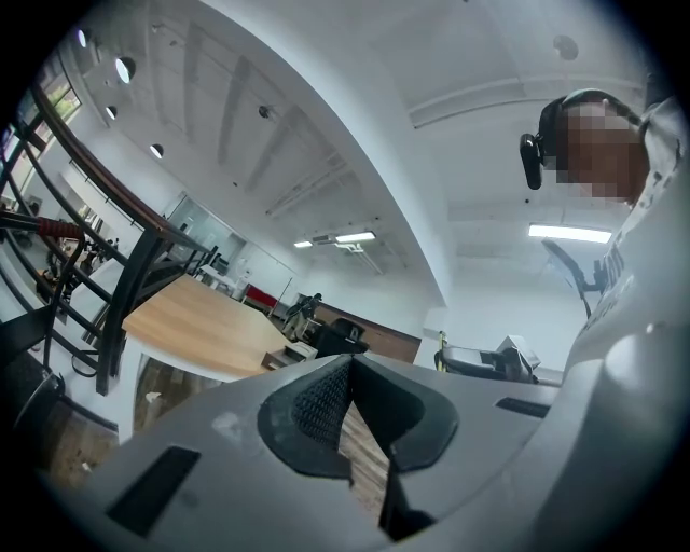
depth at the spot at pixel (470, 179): 1.8m
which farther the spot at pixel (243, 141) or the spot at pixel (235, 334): the spot at pixel (243, 141)
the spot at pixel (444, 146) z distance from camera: 1.6m
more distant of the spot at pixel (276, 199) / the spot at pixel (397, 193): the spot at pixel (276, 199)
